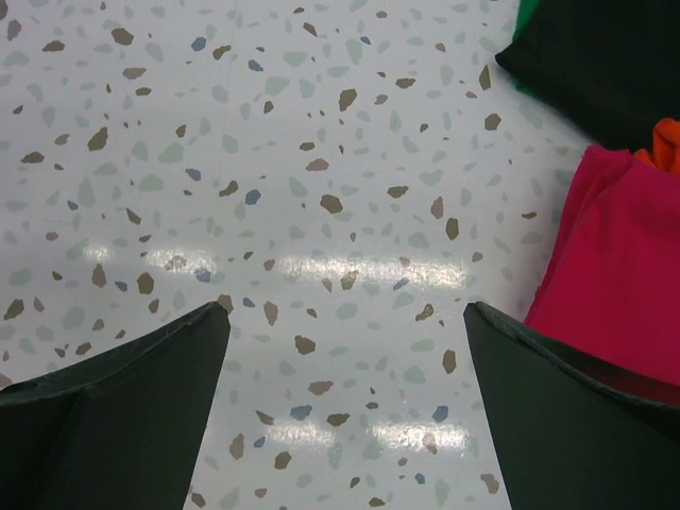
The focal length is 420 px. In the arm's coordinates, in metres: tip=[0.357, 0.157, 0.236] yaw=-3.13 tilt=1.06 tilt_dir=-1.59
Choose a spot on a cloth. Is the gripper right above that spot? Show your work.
Cloth: pixel (600, 61)
Spot straight below the gripper: (336, 328)
Gap right in the image ≈ 0.228 m
Gap up in the image ≈ 0.226 m
Image right, in the arm's axes = (cos(yaw), sin(yaw)) = (cos(-3.13), sin(-3.13)) = (-1.000, -0.012)
Image up, in the arm's axes = (-sin(yaw), cos(yaw)) = (0.012, -1.000)
Move = gap right * image right + gap up * image up = 0.228 * (-1.000, -0.012) + 0.226 * (0.012, -1.000) = (-0.225, -0.229) m
Goal = tip + move = (0.357, 0.157) + (-0.225, -0.229) = (0.132, -0.072) m
Distance to move = sqrt((-0.225)^2 + (-0.229)^2) = 0.321 m
Lined up (within 0.02 m)? 0.321 >= 0.02, so no
